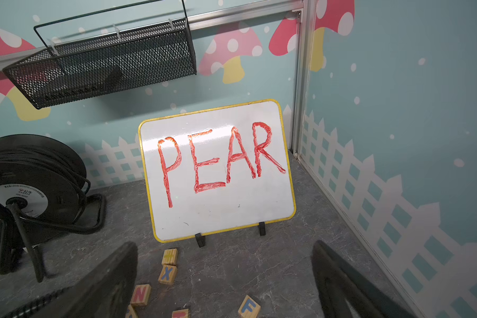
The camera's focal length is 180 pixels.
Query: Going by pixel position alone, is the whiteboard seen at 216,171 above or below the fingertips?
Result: Above.
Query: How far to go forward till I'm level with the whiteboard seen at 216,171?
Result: About 0.311 m.
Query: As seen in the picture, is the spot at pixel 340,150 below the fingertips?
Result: No.
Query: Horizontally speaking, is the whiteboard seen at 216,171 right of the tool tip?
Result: No.
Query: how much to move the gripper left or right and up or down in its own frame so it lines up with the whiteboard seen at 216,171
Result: Left 0.022 m; down 0.142 m.
